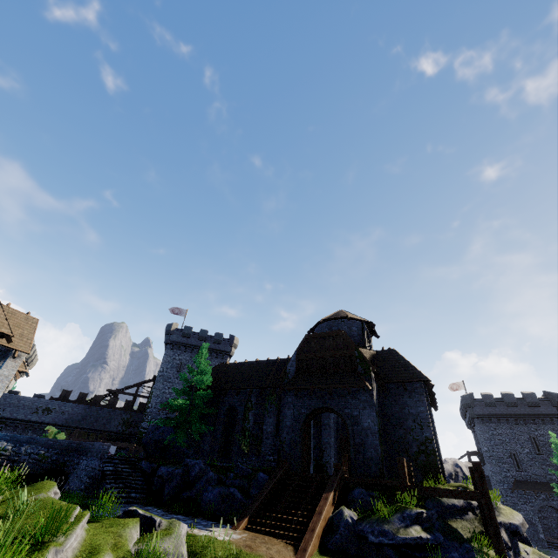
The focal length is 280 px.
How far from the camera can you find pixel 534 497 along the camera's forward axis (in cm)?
3516

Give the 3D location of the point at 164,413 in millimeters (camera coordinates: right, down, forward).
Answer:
(-15937, 18724, 38781)

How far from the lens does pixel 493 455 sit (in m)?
38.8

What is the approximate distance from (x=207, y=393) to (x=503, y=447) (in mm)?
42615

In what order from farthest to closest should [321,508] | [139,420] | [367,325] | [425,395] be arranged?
[139,420]
[367,325]
[425,395]
[321,508]

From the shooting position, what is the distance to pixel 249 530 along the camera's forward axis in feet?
36.2

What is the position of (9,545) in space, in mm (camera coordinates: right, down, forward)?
(-4647, 4587, 4805)

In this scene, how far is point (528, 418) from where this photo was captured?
129 feet

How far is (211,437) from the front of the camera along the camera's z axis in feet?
77.8

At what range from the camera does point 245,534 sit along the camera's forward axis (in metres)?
10.5

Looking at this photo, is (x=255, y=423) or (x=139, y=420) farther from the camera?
(x=139, y=420)

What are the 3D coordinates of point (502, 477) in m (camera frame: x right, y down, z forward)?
(29.91, 26.53, 37.31)

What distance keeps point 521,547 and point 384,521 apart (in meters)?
9.14

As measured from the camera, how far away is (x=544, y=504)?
34438 mm

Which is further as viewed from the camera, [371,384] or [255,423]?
[255,423]

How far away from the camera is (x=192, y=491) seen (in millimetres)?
14523

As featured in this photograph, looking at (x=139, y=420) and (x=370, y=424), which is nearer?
(x=370, y=424)

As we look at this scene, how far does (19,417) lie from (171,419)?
2582 centimetres

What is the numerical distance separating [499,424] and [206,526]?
4691 cm

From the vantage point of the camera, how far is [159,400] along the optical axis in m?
39.4

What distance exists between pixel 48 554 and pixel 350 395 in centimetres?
1578

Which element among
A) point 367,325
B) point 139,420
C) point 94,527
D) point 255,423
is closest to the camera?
point 94,527

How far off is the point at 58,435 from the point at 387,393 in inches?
932
